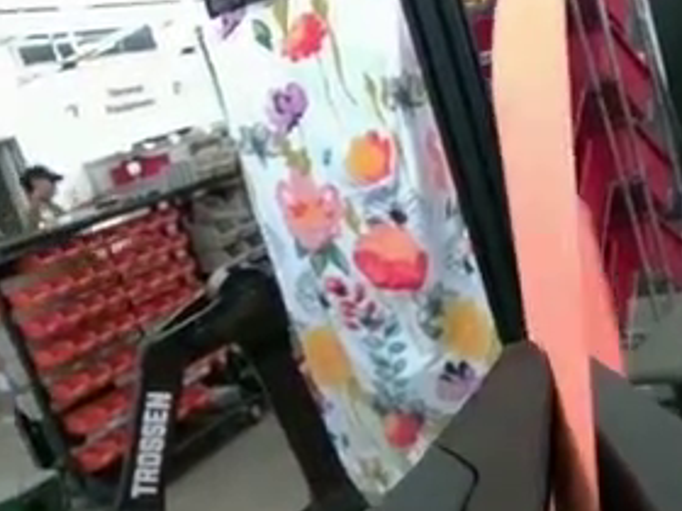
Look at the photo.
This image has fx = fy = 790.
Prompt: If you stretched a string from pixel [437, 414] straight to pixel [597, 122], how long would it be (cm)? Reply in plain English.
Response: Taking depth into account, pixel [437, 414] and pixel [597, 122] are 109.8 cm apart.

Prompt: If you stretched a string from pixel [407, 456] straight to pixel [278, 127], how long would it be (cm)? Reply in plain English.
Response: Taking depth into account, pixel [407, 456] and pixel [278, 127] are 116.9 cm apart.

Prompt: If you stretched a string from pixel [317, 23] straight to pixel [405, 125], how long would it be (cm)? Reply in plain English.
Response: Taking depth into account, pixel [317, 23] and pixel [405, 125] are 41.0 cm apart.

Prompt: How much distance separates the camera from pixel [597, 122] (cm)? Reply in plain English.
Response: The z-distance from the camera to pixel [597, 122] is 251.5 cm.

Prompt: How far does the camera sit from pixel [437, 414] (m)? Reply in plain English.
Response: The distance from the camera to pixel [437, 414] is 2.570 m.

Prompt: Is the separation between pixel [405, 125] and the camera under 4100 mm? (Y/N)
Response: Y

